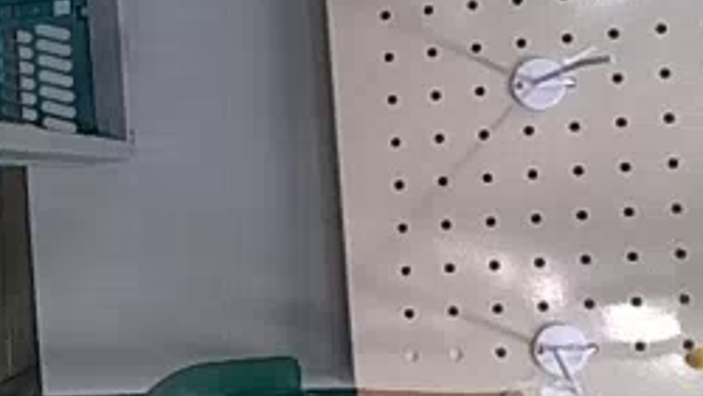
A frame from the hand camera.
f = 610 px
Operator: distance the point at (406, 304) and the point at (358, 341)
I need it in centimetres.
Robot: 4.1 centimeters.
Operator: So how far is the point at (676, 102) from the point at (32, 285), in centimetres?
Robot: 49.2 centimeters.
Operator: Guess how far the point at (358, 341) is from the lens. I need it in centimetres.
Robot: 42.1 centimeters.
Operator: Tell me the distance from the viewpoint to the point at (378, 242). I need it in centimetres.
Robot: 41.9 centimeters.
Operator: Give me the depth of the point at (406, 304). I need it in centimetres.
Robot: 41.9 centimeters.
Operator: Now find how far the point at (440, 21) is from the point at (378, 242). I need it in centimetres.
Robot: 15.6 centimeters.
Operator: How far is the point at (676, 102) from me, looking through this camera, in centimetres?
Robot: 41.0 centimeters.
